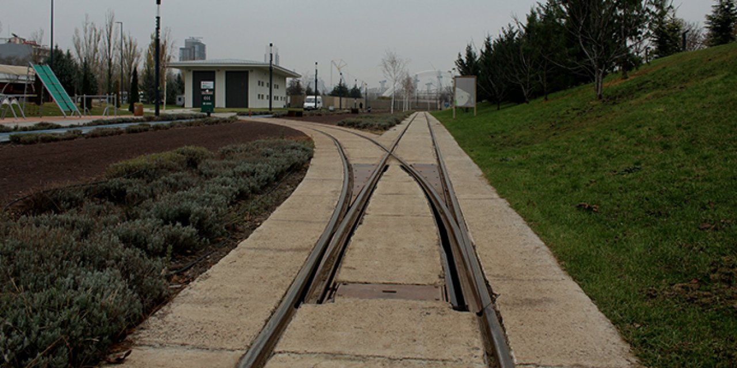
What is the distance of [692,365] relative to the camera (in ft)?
10.9

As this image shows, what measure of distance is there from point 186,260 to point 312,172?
19.7 ft

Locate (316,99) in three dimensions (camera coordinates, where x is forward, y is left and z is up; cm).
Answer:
(6850, 646, 1064)

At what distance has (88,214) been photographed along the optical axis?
243 inches

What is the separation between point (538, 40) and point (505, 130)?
10.6m

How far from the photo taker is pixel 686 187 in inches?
275

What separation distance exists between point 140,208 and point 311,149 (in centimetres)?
830

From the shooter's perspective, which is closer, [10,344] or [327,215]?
[10,344]

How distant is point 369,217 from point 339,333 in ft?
12.4

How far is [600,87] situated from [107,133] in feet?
53.7

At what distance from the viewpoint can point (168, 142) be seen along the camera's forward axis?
627 inches

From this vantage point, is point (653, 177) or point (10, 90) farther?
point (10, 90)

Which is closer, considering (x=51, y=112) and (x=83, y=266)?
(x=83, y=266)

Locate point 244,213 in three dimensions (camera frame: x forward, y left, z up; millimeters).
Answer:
(7684, 1735, -409)

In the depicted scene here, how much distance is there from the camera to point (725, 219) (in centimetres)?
573

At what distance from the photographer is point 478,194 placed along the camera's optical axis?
30.5 feet

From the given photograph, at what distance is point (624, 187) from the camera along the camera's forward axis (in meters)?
7.79

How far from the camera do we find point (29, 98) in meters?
46.0

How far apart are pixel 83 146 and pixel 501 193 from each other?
1051 centimetres

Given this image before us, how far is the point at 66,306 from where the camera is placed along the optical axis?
11.4 feet

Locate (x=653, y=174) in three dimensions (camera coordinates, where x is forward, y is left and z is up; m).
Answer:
(7.91, -4.13, 0.14)

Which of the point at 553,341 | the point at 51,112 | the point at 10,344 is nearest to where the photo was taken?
the point at 10,344

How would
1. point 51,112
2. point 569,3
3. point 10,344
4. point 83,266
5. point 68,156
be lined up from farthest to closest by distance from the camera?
point 51,112 → point 569,3 → point 68,156 → point 83,266 → point 10,344
